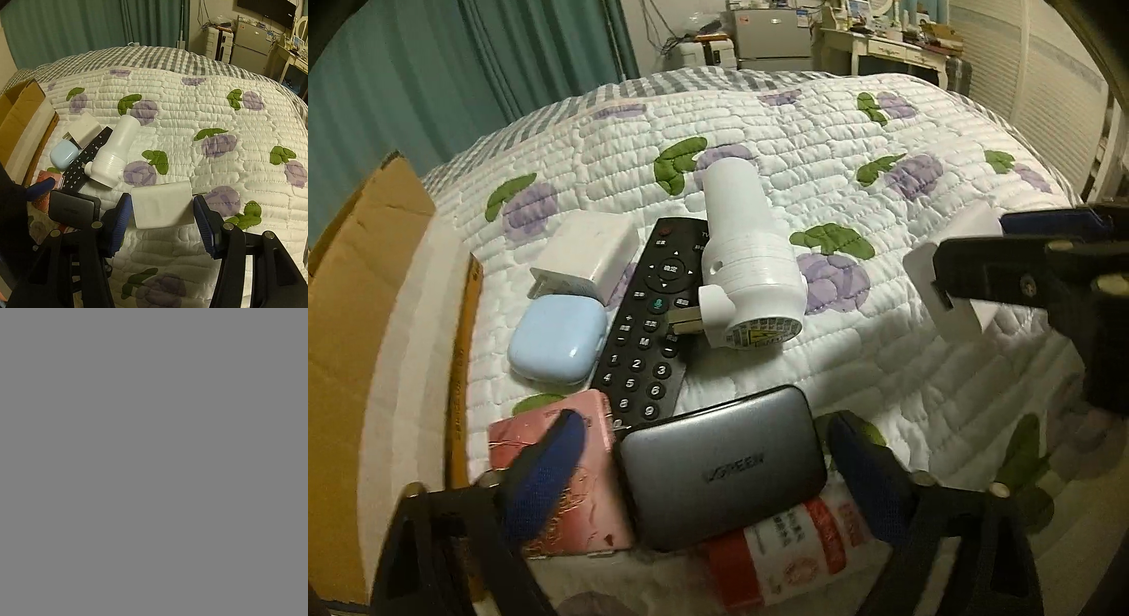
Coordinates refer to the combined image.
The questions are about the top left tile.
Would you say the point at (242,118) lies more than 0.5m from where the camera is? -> No.
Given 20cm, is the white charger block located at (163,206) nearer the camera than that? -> Yes.
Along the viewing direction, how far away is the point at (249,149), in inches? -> The depth is 6.2in.
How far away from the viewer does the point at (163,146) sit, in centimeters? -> The depth is 21.9cm.
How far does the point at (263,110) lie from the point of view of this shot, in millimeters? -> It's 194mm away.
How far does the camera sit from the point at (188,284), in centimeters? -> 8.1cm or so.
